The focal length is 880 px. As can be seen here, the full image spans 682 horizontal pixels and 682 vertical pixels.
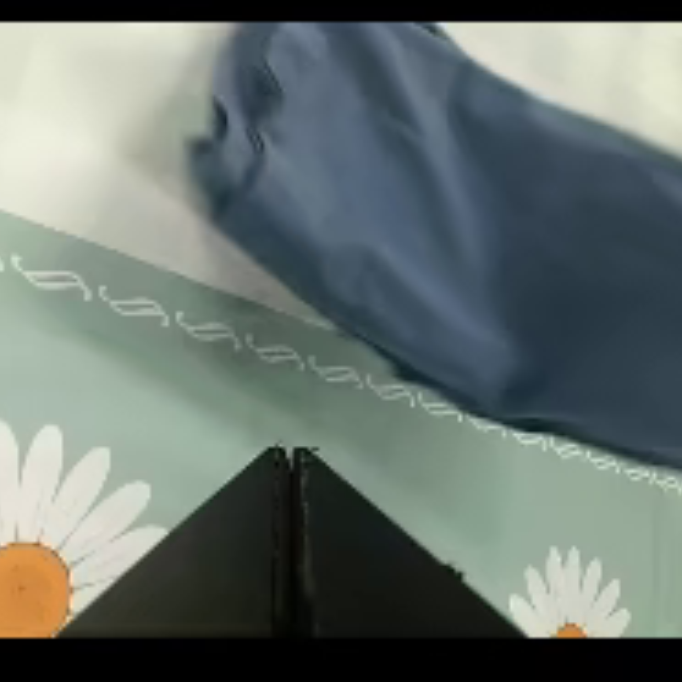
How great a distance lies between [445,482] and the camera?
435mm

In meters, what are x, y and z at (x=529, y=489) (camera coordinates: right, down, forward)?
(0.101, 0.079, 0.474)

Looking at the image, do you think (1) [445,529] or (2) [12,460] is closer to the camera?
(2) [12,460]

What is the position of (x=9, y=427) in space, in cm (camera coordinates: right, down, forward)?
(-11.6, 3.0, 30.2)

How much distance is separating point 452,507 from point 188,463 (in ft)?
0.493

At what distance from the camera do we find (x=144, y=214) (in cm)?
34.6

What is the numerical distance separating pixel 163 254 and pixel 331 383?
0.321 ft

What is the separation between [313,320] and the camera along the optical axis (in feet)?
1.298

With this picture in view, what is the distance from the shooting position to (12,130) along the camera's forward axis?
315mm

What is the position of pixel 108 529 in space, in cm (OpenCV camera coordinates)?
(-8.6, 7.0, 32.1)

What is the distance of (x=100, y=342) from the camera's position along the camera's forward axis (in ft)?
1.076

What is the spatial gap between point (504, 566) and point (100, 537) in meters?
0.223

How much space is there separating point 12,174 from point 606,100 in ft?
1.271

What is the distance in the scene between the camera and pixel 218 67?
375 millimetres

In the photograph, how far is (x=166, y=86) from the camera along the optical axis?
35.8cm

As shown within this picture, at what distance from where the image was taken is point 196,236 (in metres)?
0.360

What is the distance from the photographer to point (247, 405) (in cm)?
36.6

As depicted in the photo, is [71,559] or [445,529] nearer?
[71,559]

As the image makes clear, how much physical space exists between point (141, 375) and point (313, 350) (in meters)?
0.086

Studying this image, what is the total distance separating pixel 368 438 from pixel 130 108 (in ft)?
0.584
